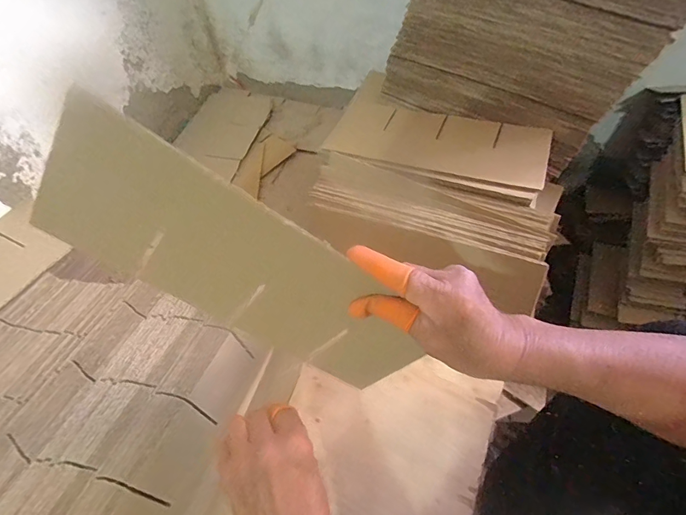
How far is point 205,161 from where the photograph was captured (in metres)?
0.810

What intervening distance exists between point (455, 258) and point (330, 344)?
9.07 inches

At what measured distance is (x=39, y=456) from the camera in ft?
1.265

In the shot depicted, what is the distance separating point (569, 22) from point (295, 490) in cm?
60.9

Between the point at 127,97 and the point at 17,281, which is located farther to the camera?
the point at 127,97

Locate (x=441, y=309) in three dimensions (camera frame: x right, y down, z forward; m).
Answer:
(0.065, 0.035, 0.270)

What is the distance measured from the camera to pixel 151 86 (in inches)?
30.76

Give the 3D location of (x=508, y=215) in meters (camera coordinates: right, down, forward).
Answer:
(0.212, -0.054, 0.523)

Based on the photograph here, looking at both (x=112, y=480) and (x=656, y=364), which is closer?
(x=656, y=364)

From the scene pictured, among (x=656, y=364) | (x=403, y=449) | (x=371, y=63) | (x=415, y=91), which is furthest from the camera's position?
(x=371, y=63)

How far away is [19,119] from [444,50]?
0.633m

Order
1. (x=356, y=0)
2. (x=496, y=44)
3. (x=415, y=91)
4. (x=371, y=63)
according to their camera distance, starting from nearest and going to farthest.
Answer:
(x=496, y=44)
(x=415, y=91)
(x=356, y=0)
(x=371, y=63)

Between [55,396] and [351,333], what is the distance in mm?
325

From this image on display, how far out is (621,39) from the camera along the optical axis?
20.04 inches

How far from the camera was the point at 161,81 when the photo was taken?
798 millimetres

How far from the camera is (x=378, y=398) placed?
515 mm

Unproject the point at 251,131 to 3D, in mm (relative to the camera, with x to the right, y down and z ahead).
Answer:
(-191, -262, 845)

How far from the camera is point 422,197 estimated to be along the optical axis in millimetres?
551

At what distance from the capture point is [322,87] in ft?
2.913

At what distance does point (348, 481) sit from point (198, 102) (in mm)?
802

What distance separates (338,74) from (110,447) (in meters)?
0.767

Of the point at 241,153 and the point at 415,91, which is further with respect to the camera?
the point at 241,153

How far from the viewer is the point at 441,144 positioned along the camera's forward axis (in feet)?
1.991
